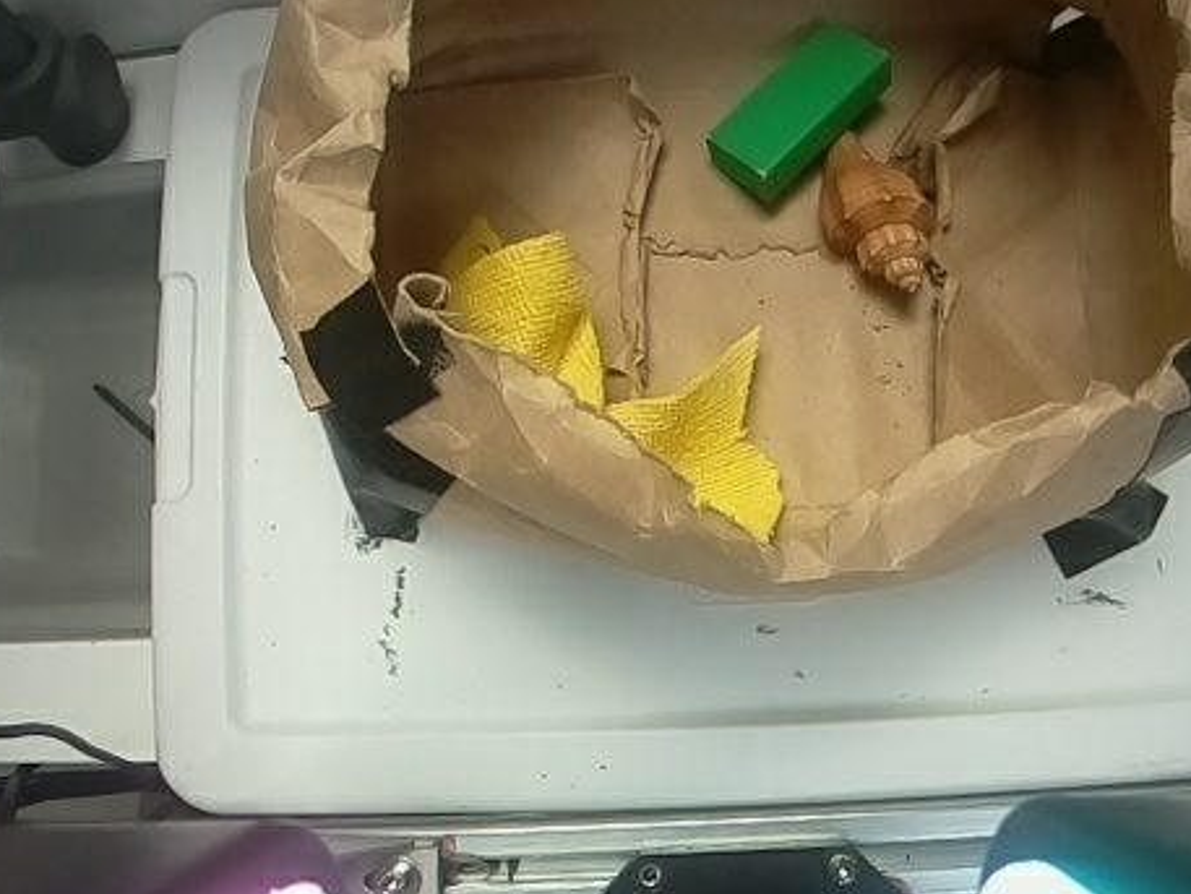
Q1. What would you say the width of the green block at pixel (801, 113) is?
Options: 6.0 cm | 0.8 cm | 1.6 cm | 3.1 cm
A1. 3.1 cm

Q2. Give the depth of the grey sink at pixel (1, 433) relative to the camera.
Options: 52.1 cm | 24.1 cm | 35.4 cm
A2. 35.4 cm

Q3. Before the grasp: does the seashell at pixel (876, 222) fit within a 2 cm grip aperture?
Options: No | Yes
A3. No

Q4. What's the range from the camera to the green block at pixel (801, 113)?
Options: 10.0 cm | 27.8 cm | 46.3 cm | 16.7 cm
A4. 27.8 cm

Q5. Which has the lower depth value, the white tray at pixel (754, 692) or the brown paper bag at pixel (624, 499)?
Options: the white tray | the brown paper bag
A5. the brown paper bag

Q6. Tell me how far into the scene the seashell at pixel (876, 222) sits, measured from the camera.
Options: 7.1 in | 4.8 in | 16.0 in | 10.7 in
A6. 10.7 in

